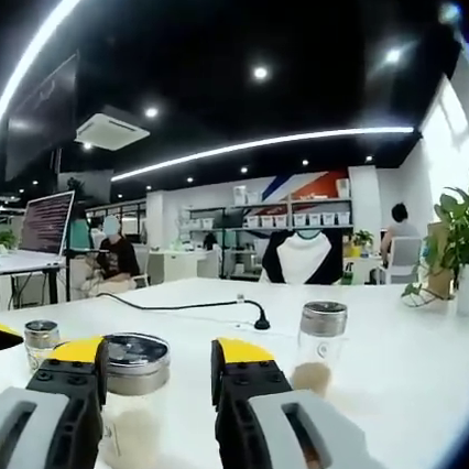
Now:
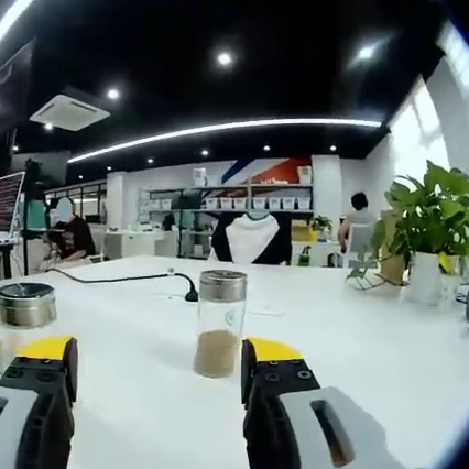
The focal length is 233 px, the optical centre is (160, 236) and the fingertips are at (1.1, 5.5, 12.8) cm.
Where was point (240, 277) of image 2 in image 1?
[343, 310]
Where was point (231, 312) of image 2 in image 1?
[325, 344]
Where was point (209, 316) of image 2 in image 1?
[302, 349]
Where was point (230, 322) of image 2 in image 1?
[323, 354]
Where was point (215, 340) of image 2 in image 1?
[308, 373]
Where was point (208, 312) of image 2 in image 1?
[303, 345]
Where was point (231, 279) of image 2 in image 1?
[334, 312]
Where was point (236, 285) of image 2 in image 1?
[339, 319]
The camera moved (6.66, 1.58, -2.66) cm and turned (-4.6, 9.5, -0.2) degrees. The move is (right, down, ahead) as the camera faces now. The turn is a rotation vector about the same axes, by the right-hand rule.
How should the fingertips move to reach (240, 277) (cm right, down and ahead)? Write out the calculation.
In image 1: (343, 310)
Lens distortion: too large to triangulate
Depth: about 23.4 cm
Right of the camera: about 8.6 cm
Down from the camera: about 4.4 cm
From the fingertips = (right, down, depth) - fingertips = (8.6, 4.4, 23.4) - (1.1, 5.5, 12.8) = (7.5, -1.1, 10.6) cm
Would the fingertips close on that exact spot? no
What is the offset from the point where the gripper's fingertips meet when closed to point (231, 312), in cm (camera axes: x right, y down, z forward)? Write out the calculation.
In image 1: (325, 344)
Lens distortion: too large to triangulate
Depth: about 23.0 cm
Right of the camera: about 7.6 cm
Down from the camera: about 8.1 cm
From the fingertips = (right, down, depth) - fingertips = (7.6, 8.1, 23.0) - (1.1, 5.5, 12.8) = (6.5, 2.6, 10.2) cm
Would the fingertips close on that exact spot? no
